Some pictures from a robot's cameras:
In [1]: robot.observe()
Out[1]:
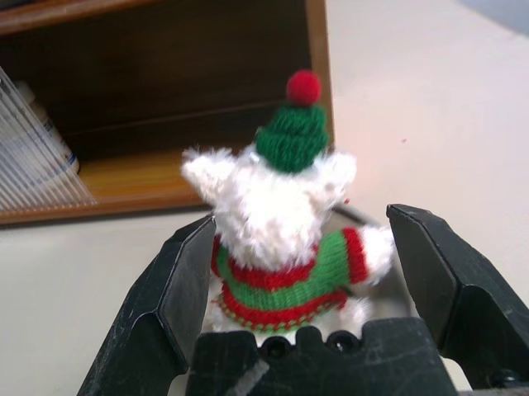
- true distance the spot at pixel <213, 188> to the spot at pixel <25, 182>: 25 centimeters
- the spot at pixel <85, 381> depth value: 6 centimeters
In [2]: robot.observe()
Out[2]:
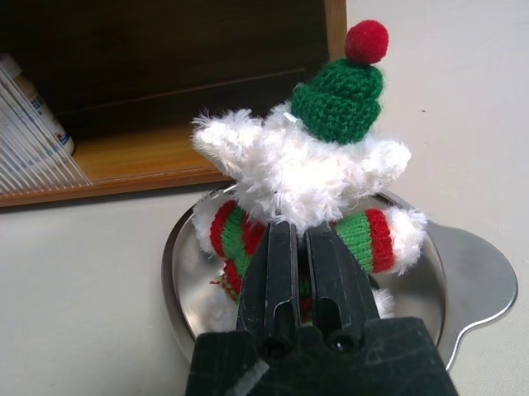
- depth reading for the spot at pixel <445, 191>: 24 centimeters
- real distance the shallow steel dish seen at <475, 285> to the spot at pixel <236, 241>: 11 centimeters
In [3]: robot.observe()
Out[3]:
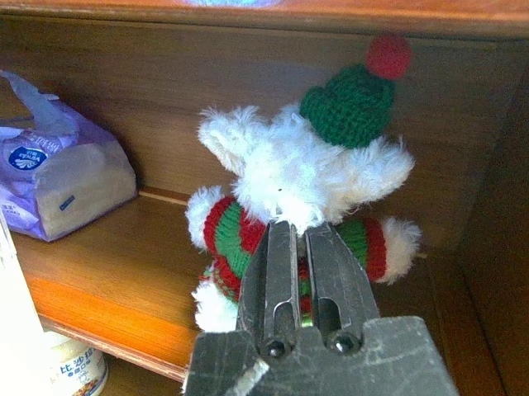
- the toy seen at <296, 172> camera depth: 13 centimeters
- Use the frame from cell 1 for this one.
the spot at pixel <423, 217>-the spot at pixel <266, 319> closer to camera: the spot at pixel <423, 217>
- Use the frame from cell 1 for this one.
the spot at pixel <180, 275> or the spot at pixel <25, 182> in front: the spot at pixel <180, 275>
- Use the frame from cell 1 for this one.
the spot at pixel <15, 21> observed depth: 21 centimeters
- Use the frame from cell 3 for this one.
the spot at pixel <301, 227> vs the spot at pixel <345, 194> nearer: the spot at pixel <301, 227>
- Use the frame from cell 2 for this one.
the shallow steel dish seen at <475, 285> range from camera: 15 centimeters
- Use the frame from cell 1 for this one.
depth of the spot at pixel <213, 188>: 17 centimeters
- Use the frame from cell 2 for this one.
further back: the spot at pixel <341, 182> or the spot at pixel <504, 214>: the spot at pixel <504, 214>
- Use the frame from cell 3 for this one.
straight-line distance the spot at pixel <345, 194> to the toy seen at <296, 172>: 2 centimeters
